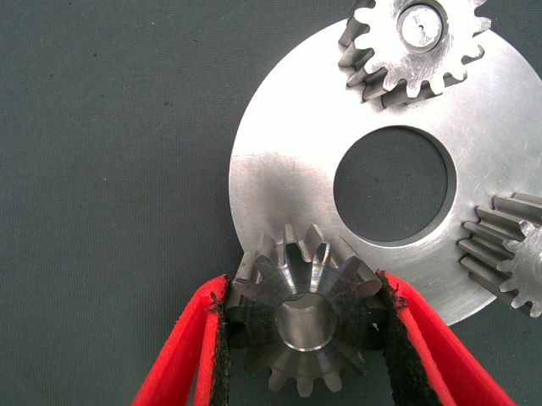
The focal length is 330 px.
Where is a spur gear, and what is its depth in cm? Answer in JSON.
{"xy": [503, 260], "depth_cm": 11.5}
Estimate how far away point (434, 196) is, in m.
0.14
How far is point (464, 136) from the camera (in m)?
0.13
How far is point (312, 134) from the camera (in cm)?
13.2
